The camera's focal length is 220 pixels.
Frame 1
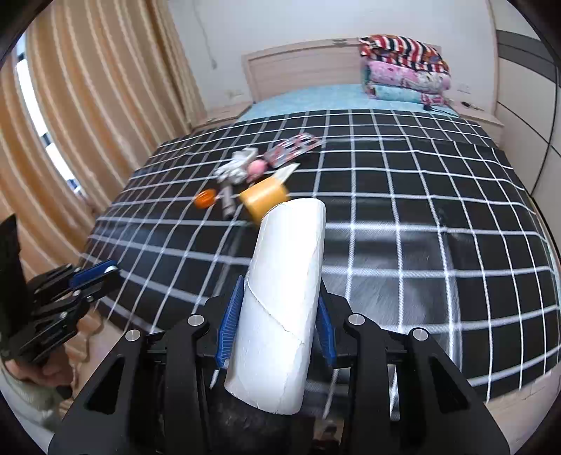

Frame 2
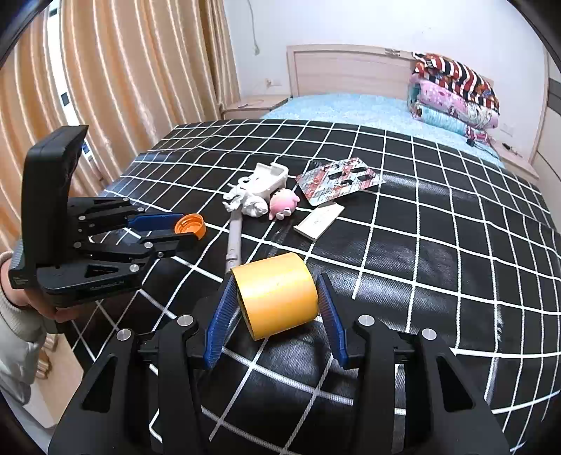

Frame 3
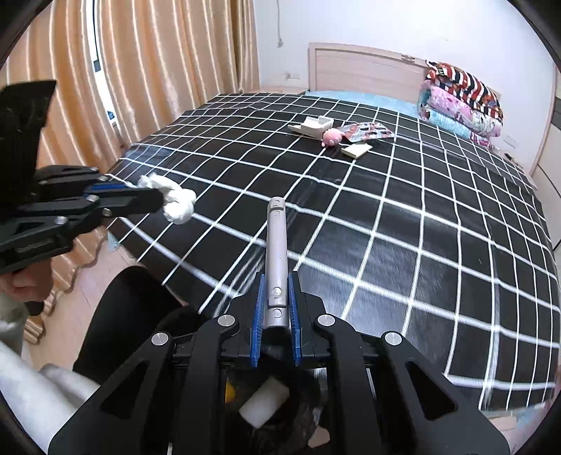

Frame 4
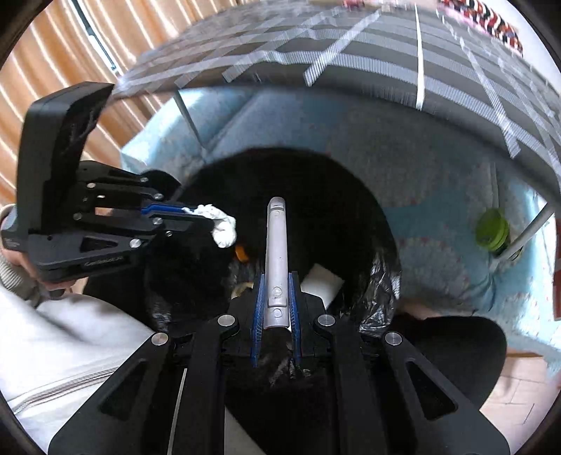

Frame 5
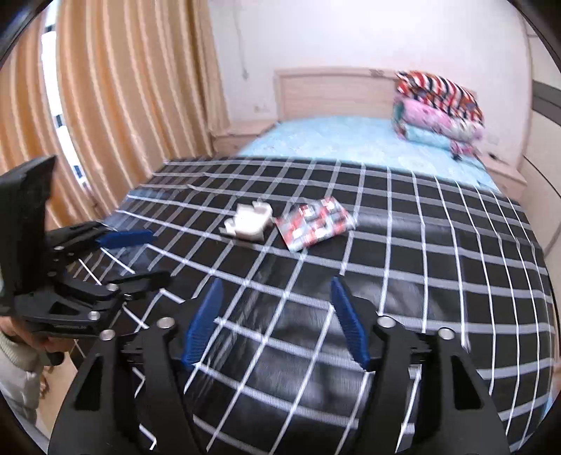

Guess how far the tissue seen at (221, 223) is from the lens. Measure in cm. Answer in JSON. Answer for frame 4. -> {"answer_cm": 17}
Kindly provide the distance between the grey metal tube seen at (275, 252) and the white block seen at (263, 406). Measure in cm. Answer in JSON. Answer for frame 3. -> {"answer_cm": 32}
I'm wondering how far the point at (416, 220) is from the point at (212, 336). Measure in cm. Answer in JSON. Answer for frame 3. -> {"answer_cm": 21}
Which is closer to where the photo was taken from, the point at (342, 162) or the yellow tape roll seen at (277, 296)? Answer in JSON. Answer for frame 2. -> {"answer": "yellow tape roll seen at (277, 296)"}
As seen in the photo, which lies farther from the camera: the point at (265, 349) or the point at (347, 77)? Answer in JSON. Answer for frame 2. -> {"answer": "point at (347, 77)"}
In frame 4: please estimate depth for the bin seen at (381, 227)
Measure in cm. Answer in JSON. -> {"answer_cm": 15}
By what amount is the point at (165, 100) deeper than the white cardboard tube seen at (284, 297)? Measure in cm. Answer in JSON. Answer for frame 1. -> {"answer_cm": 133}
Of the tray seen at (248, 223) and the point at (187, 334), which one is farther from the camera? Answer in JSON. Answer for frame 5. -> {"answer": "tray seen at (248, 223)"}
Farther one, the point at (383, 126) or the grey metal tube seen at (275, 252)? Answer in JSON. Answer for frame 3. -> {"answer": "point at (383, 126)"}
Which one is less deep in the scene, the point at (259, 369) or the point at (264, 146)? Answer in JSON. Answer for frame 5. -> {"answer": "point at (259, 369)"}
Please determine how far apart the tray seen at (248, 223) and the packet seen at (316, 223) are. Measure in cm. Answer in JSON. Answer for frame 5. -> {"answer_cm": 8}
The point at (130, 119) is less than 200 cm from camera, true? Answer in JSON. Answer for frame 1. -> {"answer": true}
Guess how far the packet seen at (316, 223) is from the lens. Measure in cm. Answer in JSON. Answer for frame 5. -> {"answer_cm": 26}
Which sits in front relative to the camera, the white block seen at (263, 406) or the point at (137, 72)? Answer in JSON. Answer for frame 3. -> {"answer": "white block seen at (263, 406)"}
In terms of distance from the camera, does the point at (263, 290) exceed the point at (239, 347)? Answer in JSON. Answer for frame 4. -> {"answer": true}
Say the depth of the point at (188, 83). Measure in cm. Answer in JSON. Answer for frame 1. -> {"answer_cm": 159}
